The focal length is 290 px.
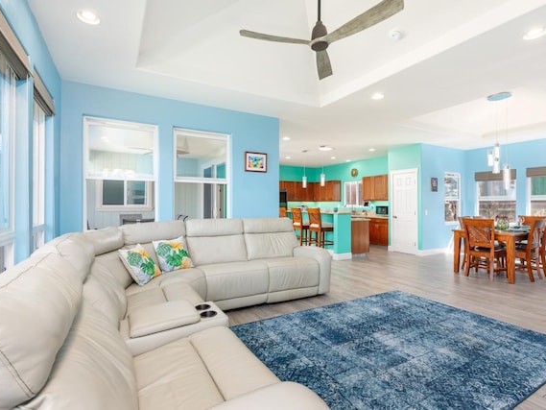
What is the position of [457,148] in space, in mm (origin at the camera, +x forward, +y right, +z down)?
(7209, 4697, -1441)

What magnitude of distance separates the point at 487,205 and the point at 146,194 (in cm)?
773

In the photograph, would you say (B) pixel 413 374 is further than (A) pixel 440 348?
No

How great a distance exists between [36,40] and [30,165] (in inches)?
42.9

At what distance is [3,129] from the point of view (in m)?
2.03

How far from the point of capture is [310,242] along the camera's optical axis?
6.89 metres

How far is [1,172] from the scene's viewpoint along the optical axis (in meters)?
2.02

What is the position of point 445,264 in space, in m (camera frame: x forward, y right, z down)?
(5.58, 3.41, 1.17)

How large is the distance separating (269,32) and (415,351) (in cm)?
356

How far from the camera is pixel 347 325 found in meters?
2.80

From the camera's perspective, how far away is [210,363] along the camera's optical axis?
136cm

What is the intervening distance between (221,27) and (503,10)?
8.57ft

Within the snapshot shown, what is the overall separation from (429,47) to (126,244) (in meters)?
3.71

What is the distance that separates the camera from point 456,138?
6227 mm

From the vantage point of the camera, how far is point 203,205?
4.56m

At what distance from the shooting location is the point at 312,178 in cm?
1139

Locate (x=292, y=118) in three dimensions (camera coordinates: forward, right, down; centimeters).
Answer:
(488, 33, -148)

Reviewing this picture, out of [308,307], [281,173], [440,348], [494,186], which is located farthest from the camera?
[281,173]

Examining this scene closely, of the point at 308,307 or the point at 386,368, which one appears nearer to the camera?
the point at 386,368

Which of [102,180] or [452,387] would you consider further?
[102,180]

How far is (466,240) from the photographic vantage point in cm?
472

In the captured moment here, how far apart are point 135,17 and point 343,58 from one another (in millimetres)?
2297

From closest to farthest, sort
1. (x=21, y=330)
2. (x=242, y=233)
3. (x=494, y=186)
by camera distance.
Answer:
(x=21, y=330) → (x=242, y=233) → (x=494, y=186)
